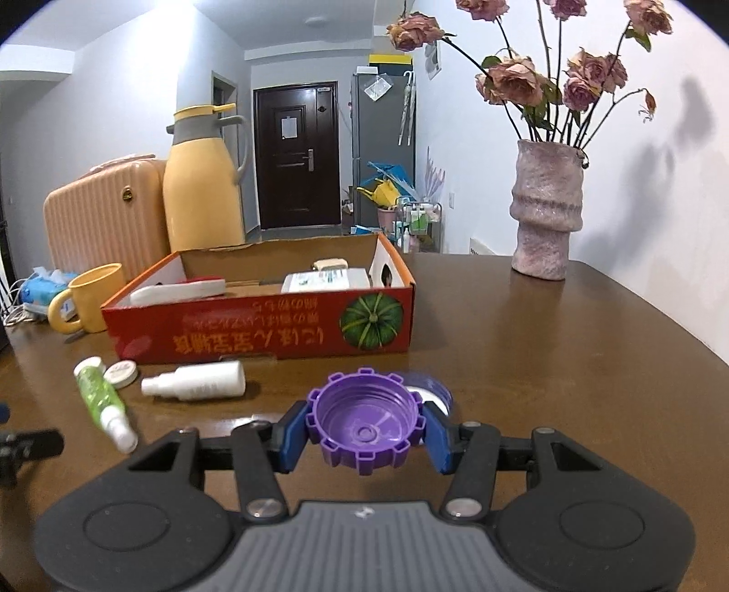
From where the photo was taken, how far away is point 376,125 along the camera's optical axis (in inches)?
103.83

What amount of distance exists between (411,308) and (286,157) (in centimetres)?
470.4

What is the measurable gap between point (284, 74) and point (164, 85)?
7.718 feet

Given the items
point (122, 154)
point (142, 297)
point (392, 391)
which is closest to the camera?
point (392, 391)

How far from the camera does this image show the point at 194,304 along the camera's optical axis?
0.944ft

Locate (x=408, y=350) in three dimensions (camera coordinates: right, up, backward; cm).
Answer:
(4.3, -2.2, -34.3)

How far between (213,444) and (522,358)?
31.4 cm

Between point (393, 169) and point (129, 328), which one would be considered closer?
point (129, 328)

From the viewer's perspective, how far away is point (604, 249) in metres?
0.601

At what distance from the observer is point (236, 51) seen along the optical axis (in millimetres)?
2972

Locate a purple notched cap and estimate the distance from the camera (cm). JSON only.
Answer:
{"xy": [364, 421], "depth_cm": 13.8}

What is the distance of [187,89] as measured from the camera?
2143 mm

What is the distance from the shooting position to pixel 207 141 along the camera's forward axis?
0.463 meters

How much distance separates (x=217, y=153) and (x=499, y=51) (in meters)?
1.167

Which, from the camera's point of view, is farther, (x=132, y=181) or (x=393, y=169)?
(x=393, y=169)

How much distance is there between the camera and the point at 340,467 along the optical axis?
8.41 inches

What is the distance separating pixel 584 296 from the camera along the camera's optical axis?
480 millimetres

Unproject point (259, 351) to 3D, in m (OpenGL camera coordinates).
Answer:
(-0.105, -0.022, -0.321)
